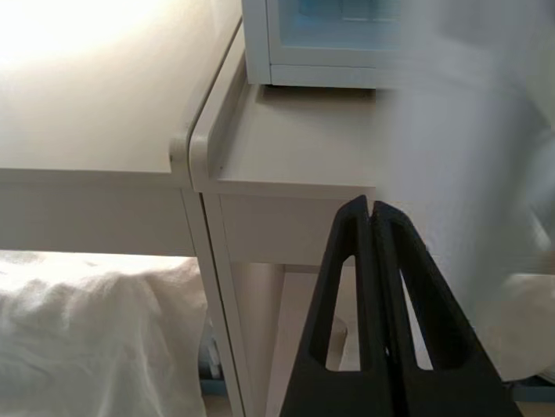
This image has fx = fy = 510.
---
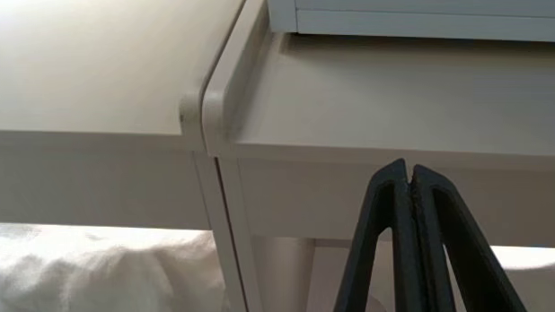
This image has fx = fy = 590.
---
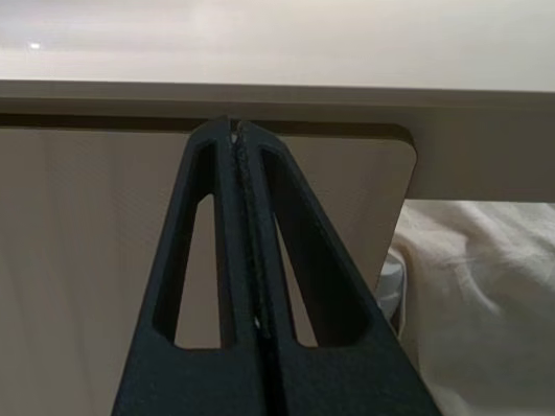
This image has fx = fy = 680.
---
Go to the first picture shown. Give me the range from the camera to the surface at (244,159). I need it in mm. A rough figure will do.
433

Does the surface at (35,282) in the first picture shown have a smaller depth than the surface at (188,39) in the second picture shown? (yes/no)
No

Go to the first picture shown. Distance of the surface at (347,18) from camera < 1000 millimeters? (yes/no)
Yes

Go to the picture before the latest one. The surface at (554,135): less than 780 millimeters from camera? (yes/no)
Yes

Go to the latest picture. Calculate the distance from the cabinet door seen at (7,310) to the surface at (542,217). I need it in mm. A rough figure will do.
577

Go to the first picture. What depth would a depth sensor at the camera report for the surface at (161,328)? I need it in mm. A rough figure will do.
725

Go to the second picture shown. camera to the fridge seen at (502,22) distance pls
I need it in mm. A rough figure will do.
466

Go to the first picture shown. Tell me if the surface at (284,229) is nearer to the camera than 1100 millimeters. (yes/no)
Yes

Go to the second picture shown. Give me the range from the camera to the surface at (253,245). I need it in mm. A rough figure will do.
507

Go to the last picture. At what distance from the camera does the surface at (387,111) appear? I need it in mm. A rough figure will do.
453

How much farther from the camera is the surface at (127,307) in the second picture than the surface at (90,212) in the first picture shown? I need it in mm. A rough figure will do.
277

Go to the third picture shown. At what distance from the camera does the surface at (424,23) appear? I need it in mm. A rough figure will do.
492

